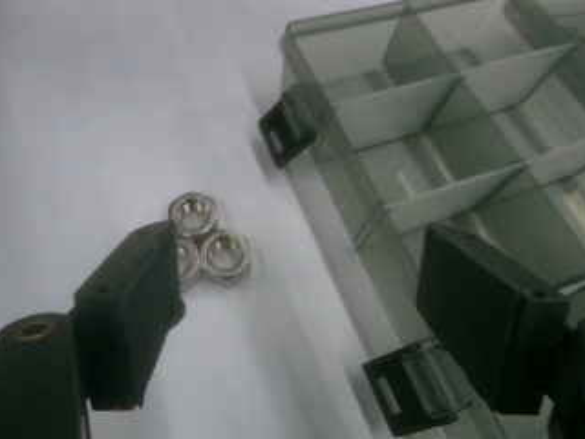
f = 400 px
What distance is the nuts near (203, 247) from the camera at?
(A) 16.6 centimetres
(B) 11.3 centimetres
A
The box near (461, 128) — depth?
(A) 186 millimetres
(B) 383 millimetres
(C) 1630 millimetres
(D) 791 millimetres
A
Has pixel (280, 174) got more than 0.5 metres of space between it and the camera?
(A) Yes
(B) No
B
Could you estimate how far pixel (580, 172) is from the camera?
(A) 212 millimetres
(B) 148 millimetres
A
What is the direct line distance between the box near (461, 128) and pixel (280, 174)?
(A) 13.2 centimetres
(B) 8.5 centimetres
B
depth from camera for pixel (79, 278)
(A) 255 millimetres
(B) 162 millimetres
B
